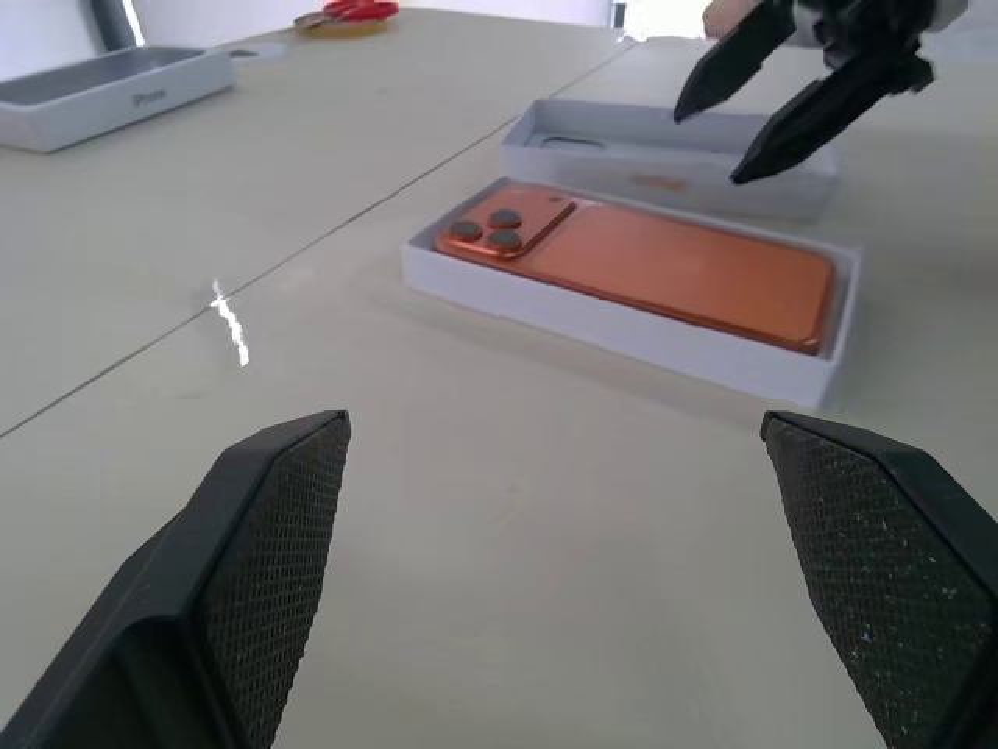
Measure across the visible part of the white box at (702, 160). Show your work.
Real size ≈ 18.7 cm
Edge pixels: (504, 142), (837, 173)
Size in pixels = sqrt((837 - 504)^2 + (173 - 142)^2) = 334 px
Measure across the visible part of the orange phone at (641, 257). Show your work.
Real size ≈ 15.8 cm
Edge pixels: (468, 212), (829, 307)
Size in pixels = sqrt((829 - 468)^2 + (307 - 212)^2) = 373 px
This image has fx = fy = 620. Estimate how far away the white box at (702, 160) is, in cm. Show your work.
Depth = focal length * real size / size in pixels = 620 * 18.7 / 334 = 34.7 cm
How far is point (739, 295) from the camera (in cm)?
23.4
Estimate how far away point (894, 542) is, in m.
0.069
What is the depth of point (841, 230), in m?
0.307
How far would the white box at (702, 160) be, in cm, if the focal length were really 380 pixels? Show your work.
Depth = focal length * real size / size in pixels = 380 * 18.7 / 334 = 21.3 cm
